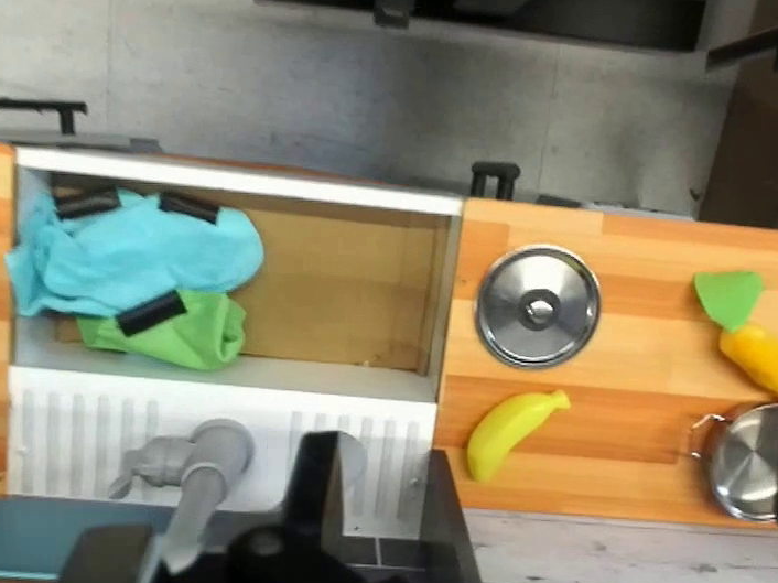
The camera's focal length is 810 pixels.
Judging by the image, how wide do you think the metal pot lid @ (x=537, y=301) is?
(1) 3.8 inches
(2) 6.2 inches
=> 1
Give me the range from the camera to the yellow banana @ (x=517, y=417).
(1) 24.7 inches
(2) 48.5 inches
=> 1
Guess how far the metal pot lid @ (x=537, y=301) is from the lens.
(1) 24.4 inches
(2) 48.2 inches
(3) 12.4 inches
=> 1
